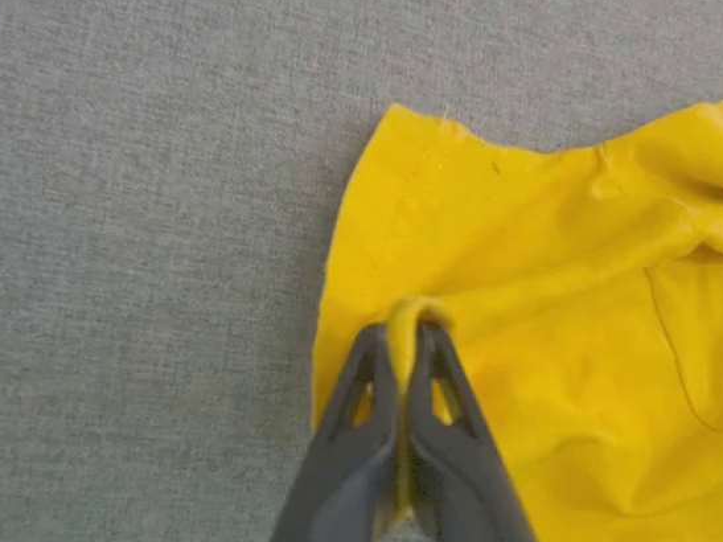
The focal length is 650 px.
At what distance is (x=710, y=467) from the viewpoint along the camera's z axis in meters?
0.170

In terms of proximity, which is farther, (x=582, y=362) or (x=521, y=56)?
(x=521, y=56)

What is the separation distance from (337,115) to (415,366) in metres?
0.096

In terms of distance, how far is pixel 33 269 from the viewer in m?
0.140

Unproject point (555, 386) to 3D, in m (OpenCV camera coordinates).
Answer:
(0.051, 0.031, 0.168)

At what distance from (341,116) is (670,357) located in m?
0.116

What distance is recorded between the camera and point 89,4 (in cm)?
15.4

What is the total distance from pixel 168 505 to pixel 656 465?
128mm

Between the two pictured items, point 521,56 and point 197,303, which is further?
point 521,56

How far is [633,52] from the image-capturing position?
0.211 metres

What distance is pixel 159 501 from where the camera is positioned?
142mm

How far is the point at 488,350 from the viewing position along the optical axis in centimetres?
16.5

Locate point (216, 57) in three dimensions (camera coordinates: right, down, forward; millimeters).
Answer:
(-36, -53, 161)

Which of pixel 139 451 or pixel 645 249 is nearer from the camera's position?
pixel 139 451

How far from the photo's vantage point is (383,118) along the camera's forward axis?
0.538 feet

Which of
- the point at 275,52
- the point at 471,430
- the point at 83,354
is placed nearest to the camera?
the point at 471,430

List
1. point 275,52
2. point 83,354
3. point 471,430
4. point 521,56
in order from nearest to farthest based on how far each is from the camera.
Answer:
point 471,430, point 83,354, point 275,52, point 521,56

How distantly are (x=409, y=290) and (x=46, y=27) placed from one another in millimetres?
104

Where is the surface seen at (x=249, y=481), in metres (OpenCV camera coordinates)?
(-0.026, 0.049, 0.148)

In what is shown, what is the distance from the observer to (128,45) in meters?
0.155

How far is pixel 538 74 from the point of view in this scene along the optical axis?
0.195 metres

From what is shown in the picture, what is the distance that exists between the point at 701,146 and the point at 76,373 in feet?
0.570
